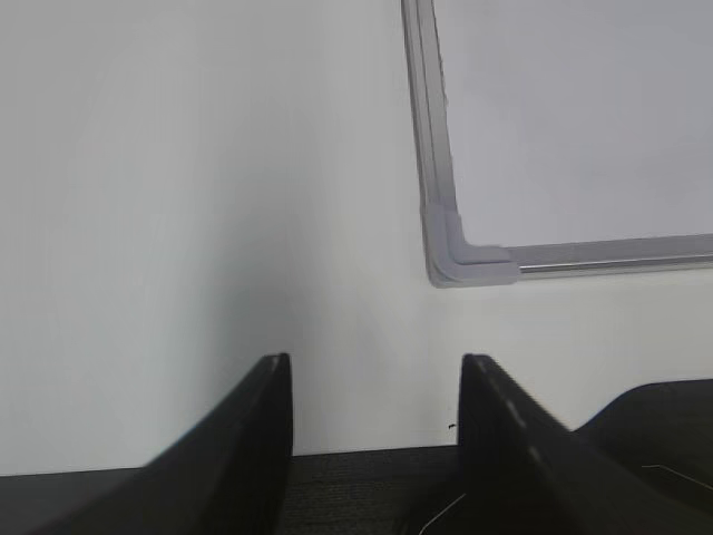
I'd like the distance from the camera to the spot at (181, 174). Tell me briefly.
=> Maybe 33.6 cm.
Find the distance between the spot at (414, 331) and the camera. Tell me briefly.
=> About 30.4 cm.
Give me the range from the camera to the spot at (197, 333). Tell me briefly.
=> Maybe 30.9 cm.
What's the spatial distance between the spot at (245, 197) and the spot at (594, 125)? Tell me briefly.
=> Close to 21.3 cm.
